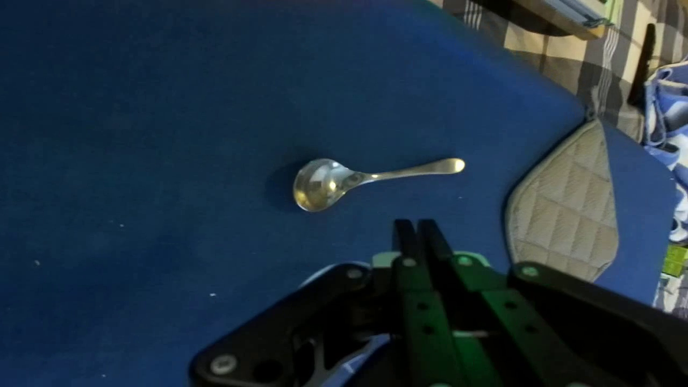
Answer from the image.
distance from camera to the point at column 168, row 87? 19.6 cm
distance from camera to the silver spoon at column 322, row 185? 25.0 cm
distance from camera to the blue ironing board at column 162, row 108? 19.5 cm
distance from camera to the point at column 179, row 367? 22.0 cm
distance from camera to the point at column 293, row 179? 24.5 cm
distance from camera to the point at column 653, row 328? 9.5 cm
